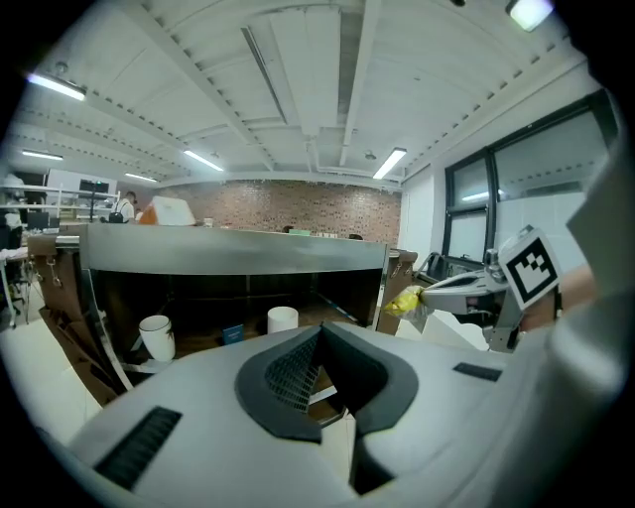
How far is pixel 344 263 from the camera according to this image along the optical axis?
364mm

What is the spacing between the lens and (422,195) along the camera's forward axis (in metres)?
2.76

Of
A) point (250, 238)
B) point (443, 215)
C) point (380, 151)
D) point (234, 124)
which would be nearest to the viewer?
point (250, 238)

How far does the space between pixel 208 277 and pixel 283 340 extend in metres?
0.67

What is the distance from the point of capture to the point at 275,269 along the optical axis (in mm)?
275

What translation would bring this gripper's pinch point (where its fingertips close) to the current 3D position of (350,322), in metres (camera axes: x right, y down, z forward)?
(0.110, 0.212, 0.421)

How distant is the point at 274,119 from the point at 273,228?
7.996ft

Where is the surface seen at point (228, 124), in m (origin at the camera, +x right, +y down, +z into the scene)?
(-1.408, -2.000, 1.687)

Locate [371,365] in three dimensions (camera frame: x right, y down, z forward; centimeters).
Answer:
(2.6, 5.6, 6.1)

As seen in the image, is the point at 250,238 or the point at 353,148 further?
the point at 353,148

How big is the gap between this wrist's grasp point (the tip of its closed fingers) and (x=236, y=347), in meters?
0.07

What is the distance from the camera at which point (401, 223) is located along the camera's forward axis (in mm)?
3740

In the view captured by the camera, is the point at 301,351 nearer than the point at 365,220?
Yes

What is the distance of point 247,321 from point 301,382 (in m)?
0.47

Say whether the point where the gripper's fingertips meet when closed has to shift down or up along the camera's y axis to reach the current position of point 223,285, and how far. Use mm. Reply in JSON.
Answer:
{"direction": "down", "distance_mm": 93}

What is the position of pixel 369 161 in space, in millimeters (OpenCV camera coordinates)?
(1178, -2159, 3106)

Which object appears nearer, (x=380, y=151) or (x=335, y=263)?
(x=335, y=263)

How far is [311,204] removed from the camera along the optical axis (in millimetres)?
3752

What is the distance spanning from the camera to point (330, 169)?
329.4 cm

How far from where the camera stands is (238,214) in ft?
11.93

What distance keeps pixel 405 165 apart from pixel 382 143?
1.12 metres

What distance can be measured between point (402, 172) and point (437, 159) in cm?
116.6

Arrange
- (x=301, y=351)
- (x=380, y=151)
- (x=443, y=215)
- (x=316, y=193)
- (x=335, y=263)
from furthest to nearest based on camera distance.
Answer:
(x=316, y=193)
(x=380, y=151)
(x=443, y=215)
(x=335, y=263)
(x=301, y=351)

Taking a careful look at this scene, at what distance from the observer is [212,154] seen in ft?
7.78

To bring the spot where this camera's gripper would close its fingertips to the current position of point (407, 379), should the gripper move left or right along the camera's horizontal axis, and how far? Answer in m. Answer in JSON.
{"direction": "right", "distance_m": 0.026}

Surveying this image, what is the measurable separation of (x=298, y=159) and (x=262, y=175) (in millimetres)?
1064

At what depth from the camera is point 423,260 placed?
264.3cm
